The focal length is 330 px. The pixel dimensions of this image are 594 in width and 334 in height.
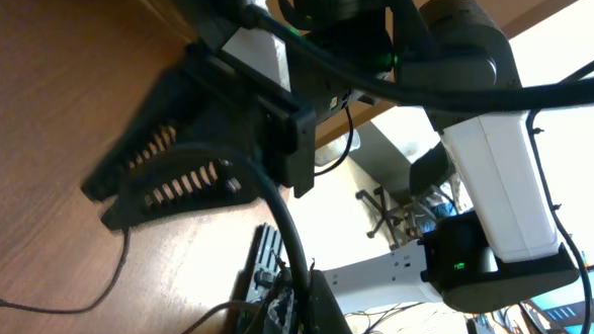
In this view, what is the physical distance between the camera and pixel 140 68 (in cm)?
68.4

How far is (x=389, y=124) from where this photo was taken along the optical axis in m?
2.929

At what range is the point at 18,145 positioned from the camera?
467 millimetres

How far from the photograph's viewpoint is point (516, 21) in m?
0.665

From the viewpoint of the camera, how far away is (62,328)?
1.334 feet

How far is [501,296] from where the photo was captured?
0.328 metres

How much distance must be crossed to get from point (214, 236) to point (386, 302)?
0.344 m

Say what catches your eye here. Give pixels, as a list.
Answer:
- cable (287,236)

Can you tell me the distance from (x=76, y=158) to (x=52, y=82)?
0.140m

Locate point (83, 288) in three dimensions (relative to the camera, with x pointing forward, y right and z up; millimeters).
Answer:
(442, -285, -163)

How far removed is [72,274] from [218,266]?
0.740ft

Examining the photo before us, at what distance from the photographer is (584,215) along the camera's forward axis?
253.2cm

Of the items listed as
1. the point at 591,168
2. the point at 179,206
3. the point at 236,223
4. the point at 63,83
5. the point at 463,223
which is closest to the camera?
the point at 179,206

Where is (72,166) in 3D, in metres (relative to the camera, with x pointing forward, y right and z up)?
(0.503, -0.339, 0.001)

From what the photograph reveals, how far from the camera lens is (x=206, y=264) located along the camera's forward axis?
587 mm

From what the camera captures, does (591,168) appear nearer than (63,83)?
No

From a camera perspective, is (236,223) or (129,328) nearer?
(129,328)

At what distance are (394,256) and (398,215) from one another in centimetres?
291.6
